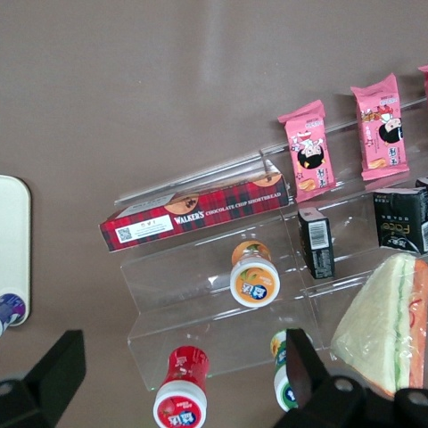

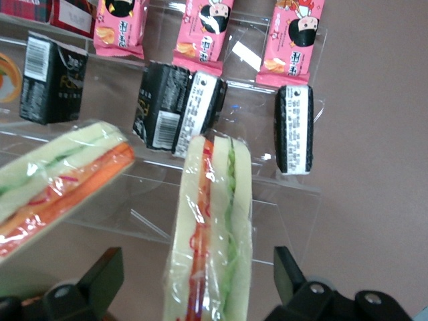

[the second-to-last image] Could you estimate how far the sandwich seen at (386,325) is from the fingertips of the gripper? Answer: 0.258 metres
